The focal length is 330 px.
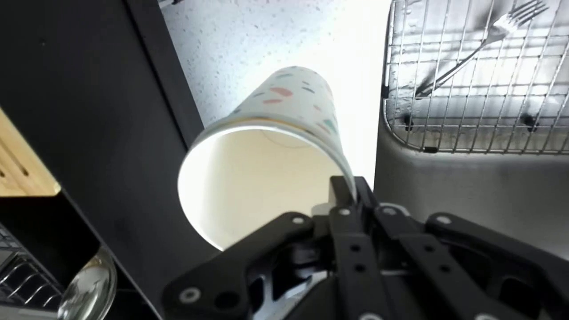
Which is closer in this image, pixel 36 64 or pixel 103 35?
pixel 36 64

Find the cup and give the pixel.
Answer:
(284,95)

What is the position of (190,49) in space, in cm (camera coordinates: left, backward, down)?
(8.8, -29.8, -10.2)

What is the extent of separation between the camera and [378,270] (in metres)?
0.09

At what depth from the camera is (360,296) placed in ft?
0.25

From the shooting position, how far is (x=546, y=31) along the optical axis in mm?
418

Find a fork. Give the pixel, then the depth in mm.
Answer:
(486, 42), 432 mm

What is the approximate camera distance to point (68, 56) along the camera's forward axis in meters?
0.15

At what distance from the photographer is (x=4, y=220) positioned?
0.18 m

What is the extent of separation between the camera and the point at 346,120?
314 millimetres

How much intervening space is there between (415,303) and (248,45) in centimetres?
25.4

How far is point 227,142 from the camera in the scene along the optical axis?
196 mm

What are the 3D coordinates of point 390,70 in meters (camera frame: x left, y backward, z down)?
(-0.151, -0.478, -0.133)

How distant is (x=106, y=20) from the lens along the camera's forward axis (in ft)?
0.59

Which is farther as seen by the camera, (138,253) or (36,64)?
(138,253)

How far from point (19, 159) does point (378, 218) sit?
0.15 metres

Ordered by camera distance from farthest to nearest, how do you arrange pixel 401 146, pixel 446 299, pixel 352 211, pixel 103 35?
pixel 401 146
pixel 103 35
pixel 352 211
pixel 446 299

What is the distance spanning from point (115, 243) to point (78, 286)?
0.05 m

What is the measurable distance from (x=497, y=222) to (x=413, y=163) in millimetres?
140
